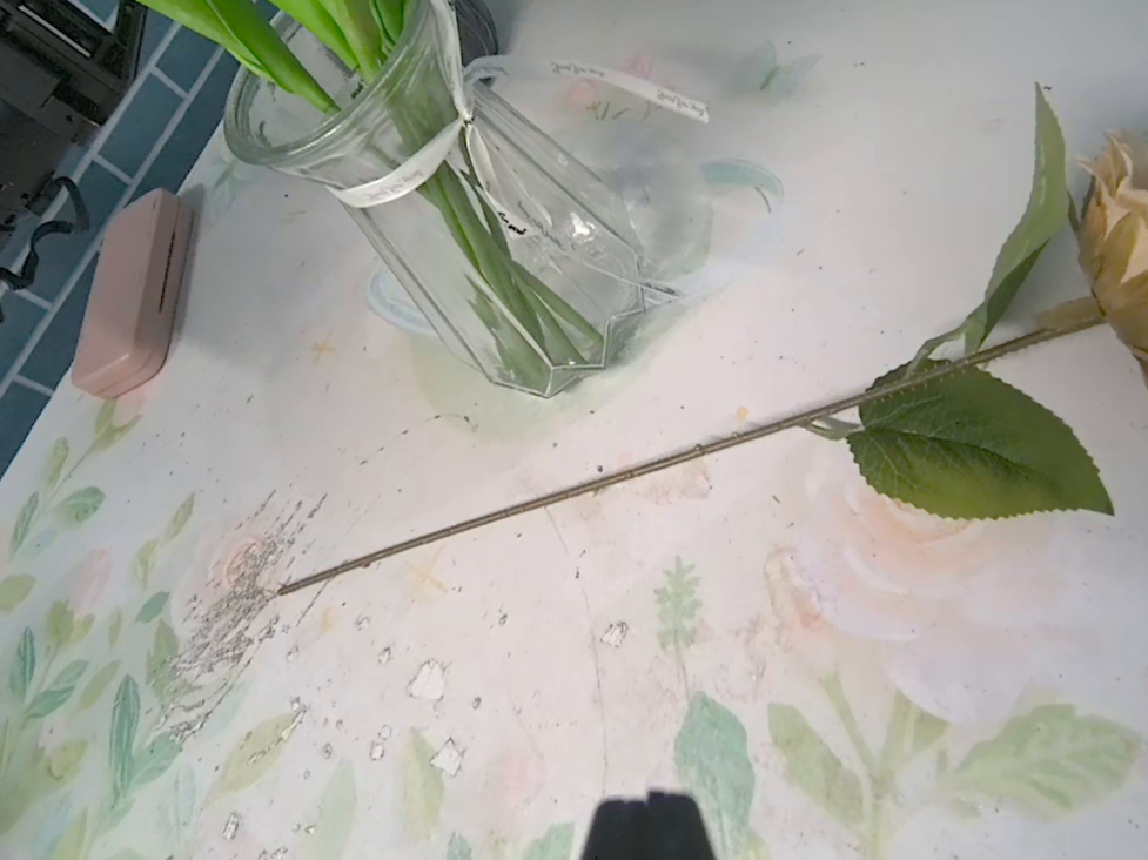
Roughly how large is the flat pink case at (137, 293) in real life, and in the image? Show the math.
Physical span ≈ 16.2 cm
Edge pixels: (111, 398), (164, 189)
Span in pixels = √((164 − 111)² + (398 − 189)²) = 216 px
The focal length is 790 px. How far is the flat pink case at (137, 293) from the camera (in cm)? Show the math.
Depth = focal length × physical span ÷ span in pixels = 790 × 16.2 ÷ 216 = 59.2 cm
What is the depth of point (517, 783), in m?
0.338
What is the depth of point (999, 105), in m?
0.366
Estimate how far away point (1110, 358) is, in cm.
30.1
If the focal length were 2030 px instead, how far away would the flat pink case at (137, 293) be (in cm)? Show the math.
Depth = focal length × physical span ÷ span in pixels = 2030 × 16.2 ÷ 216 = 152.2 cm
